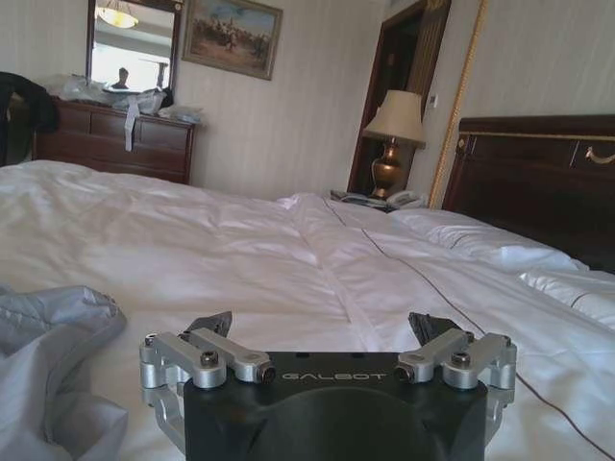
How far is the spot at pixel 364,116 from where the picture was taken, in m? 3.783 m
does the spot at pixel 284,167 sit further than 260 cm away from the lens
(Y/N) Y
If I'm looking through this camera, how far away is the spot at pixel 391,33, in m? 3.516 m
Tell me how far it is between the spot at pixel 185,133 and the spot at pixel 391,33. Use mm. 2138 mm
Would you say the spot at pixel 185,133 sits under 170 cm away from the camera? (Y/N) N
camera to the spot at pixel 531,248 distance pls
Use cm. 138.5 cm
